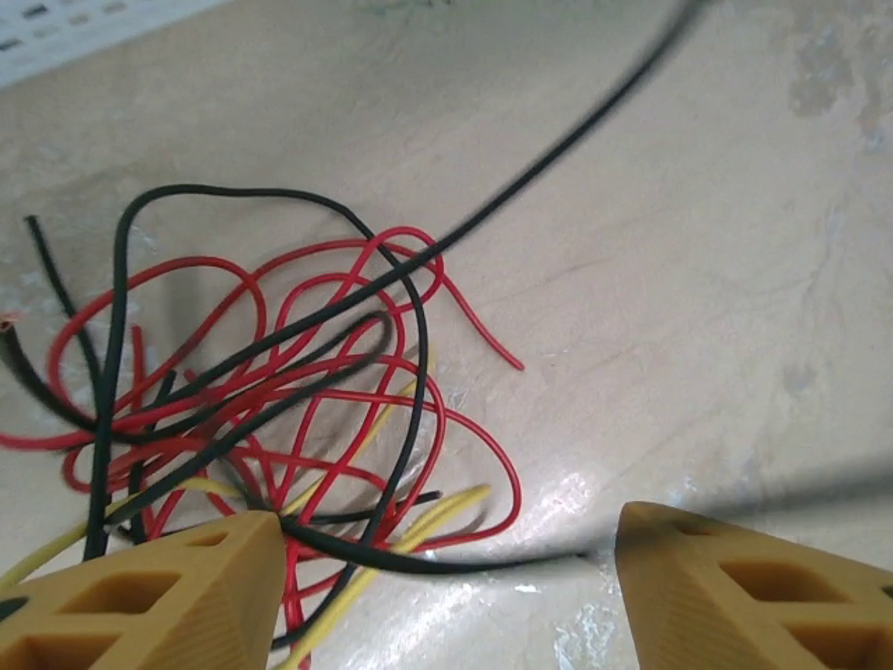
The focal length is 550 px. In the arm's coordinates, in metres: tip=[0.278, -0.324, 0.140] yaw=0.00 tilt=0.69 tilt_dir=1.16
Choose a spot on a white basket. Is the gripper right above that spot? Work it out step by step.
White basket: at (45, 34)
Spot straight below the gripper: (348, 473)
Gap right in the image ≈ -0.111 m
Gap up in the image ≈ 0.149 m
Image right, in the arm's axes = (cos(yaw), sin(yaw)) = (cos(0.00), sin(0.00)) = (1.000, 0.000)
Image up, in the arm's axes = (-sin(yaw), cos(yaw)) = (0.000, 1.000)
Move = gap right * image right + gap up * image up = -0.111 * (1.000, 0.000) + 0.149 * (0.000, 1.000) = (-0.111, 0.149) m
Target = tip + move = (0.278, -0.324) + (-0.111, 0.149) = (0.167, -0.175) m
Distance to move = sqrt((-0.111)^2 + 0.149^2) = 0.186 m
Lined up (within 0.02 m)? 0.186 >= 0.02, so no
